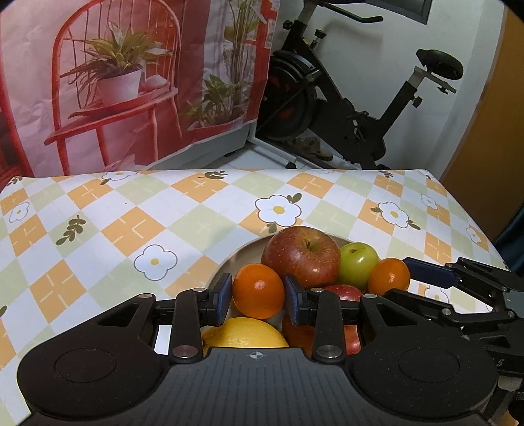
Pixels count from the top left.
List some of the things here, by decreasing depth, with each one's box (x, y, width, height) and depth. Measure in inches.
- black exercise bike: [256, 0, 207, 169], 41.6 in
- beige plate: [206, 234, 146, 97], 8.6 in
- green apple: [339, 242, 41, 49], 7.9 in
- red apple: [261, 226, 80, 63], 7.0 in
- red apple: [324, 284, 39, 17], 6.0 in
- yellow lemon: [202, 317, 87, 36], 5.2 in

